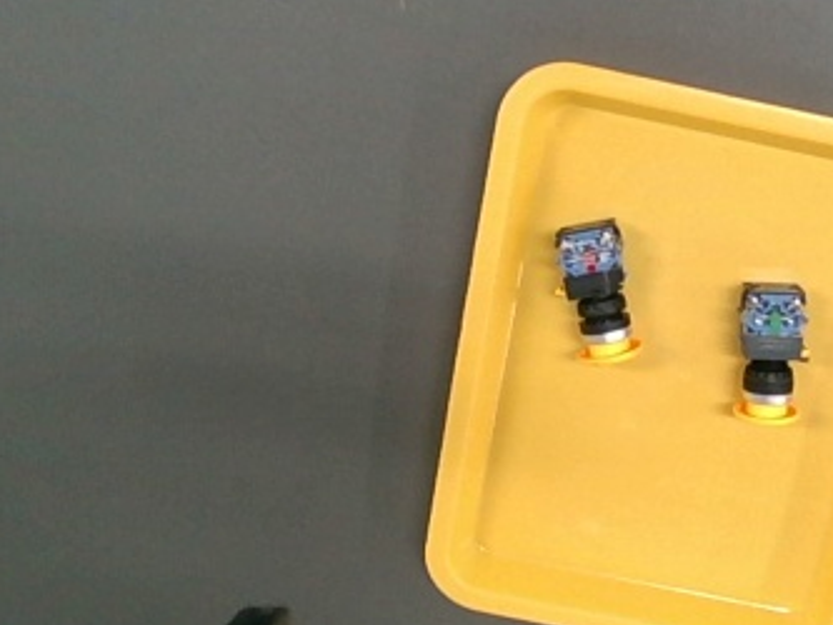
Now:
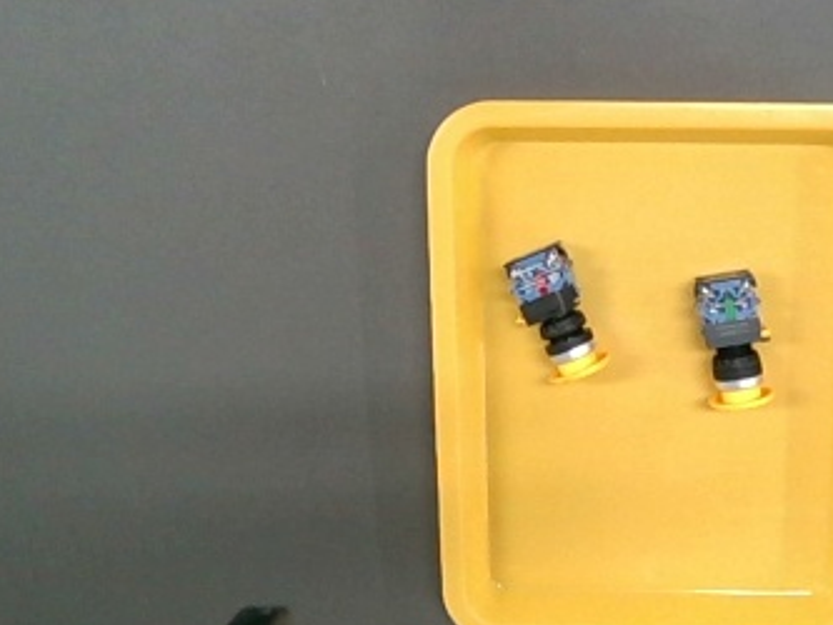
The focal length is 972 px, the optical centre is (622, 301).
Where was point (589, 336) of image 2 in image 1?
[626, 322]
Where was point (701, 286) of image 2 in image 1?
[751, 293]
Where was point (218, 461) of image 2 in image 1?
[217, 373]
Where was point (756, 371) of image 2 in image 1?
[787, 389]
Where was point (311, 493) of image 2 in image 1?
[307, 423]
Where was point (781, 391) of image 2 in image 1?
[806, 412]
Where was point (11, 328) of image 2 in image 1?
[22, 196]
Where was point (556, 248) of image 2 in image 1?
[611, 226]
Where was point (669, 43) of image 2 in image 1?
[769, 39]
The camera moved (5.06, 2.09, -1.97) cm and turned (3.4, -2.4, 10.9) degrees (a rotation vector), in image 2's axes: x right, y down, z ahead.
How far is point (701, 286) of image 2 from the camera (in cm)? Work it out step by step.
Same point in image 1: (751, 293)
Lens distortion: small
With the camera's turn undone = (751, 293) rotated by (-3.4, 2.4, -10.9) degrees = (794, 322)
Disparity in x = 794 - 701 = 93 px
Pixels from centre = 794 - 622 = 172 px
Depth = (focal length · move right - pixels from centre · move ahead) / disparity = (972 · 5.06 - 172 · (-1.97)) / 93 = (4918.32 - (-338.84)) / 93 = 5257.16 / 93 = 56.5 cm
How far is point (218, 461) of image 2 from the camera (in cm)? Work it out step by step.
Same point in image 1: (217, 373)
Lens distortion: small
With the camera's turn undone = (217, 373) rotated by (-3.4, 2.4, -10.9) degrees = (287, 500)
Disparity in x = 287 - 218 = 69 px
Pixels from centre = 287 - 622 = -335 px
Depth = (focal length · move right - pixels from centre · move ahead) / disparity = (972 · 5.06 - (-335) · (-1.97)) / 69 = (4918.32 - 659.95) / 69 = 4258.37 / 69 = 61.7 cm
